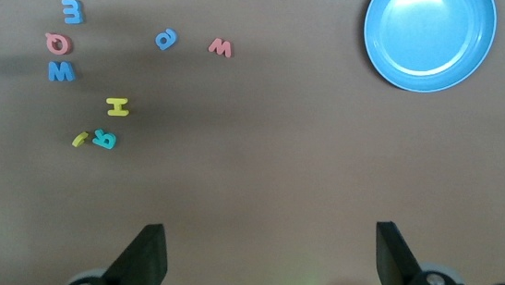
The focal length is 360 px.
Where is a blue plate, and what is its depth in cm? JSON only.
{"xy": [432, 13], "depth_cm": 54.0}
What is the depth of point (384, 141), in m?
0.600
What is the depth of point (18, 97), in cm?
58.6
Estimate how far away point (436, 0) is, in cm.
53.5
